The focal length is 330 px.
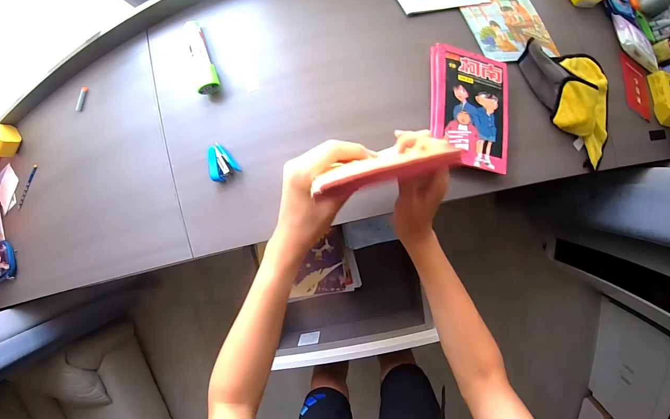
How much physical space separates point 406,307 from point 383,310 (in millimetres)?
62

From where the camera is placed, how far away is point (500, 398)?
0.301 m

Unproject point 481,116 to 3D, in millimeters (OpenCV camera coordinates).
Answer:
(231, -149, 455)

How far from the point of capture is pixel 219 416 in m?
0.317

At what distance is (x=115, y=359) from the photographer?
1.098m

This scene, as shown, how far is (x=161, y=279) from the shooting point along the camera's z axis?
4.388ft

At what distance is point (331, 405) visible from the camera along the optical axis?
0.682 m

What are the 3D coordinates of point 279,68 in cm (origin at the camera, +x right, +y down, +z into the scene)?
(-8.6, -24.9, 52.5)

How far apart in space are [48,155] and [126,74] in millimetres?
281

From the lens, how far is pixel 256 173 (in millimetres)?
515

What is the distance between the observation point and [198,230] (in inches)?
20.38

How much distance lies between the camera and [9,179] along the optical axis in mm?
541

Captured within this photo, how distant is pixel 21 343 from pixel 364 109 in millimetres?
1071

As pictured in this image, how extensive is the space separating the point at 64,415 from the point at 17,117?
5.187 ft

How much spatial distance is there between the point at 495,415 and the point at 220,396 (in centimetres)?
34.2

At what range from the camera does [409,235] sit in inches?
14.96

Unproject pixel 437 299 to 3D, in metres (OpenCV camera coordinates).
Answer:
(0.137, 0.111, 0.397)

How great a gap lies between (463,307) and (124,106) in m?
0.671
